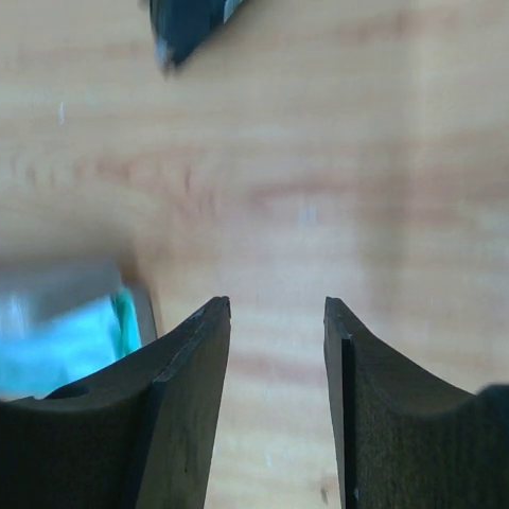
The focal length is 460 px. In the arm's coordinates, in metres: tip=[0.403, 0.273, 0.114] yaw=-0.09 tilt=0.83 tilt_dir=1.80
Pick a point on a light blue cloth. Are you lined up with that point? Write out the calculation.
Light blue cloth: pixel (12, 366)
Where the gripper would land if it went straight down: (340, 274)
Offset right in the picture ≈ -0.226 m
Offset up in the picture ≈ -0.073 m
Picture right, in the arm's axes = (cos(yaw), sin(yaw)) = (cos(-0.09), sin(-0.09)) = (0.996, -0.090)
Picture up, in the arm's axes = (-sin(yaw), cos(yaw)) = (0.090, 0.996)
Move = offset right × picture right + offset up × picture up = -0.226 × (0.996, -0.090) + (-0.073) × (0.090, 0.996) = (-0.232, -0.052) m
Target = tip + move = (0.403, 0.273) + (-0.232, -0.052) = (0.171, 0.221) m
Length of the move = √((-0.232)² + (-0.052)²) = 0.238 m
Lined up (within 0.02 m)? 0.238 ≥ 0.02, so no
